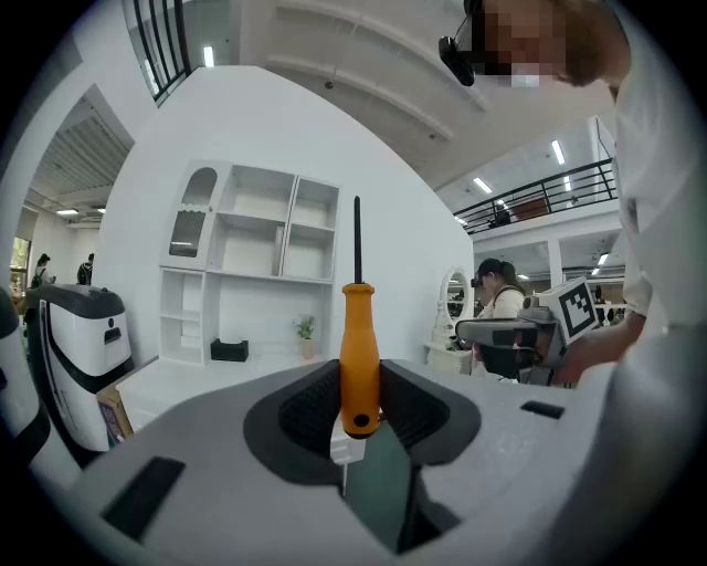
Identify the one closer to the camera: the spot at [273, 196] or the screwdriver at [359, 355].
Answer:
The screwdriver at [359, 355].
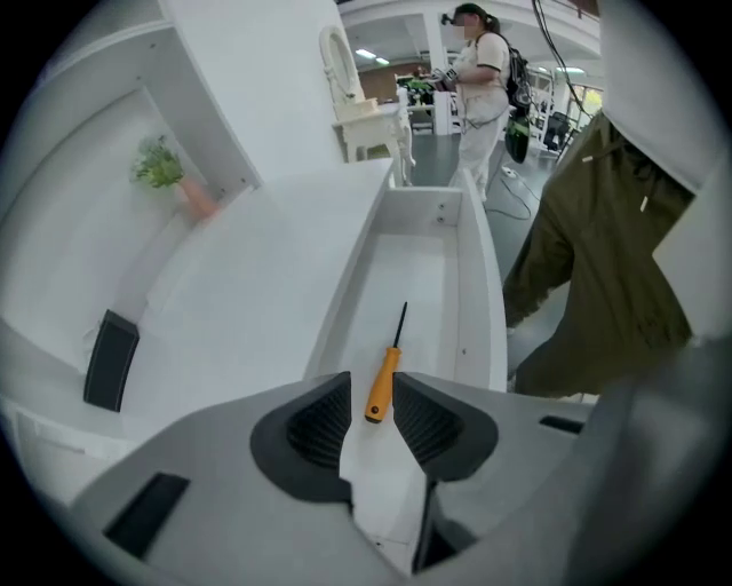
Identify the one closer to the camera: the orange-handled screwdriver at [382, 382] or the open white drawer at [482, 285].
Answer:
The open white drawer.
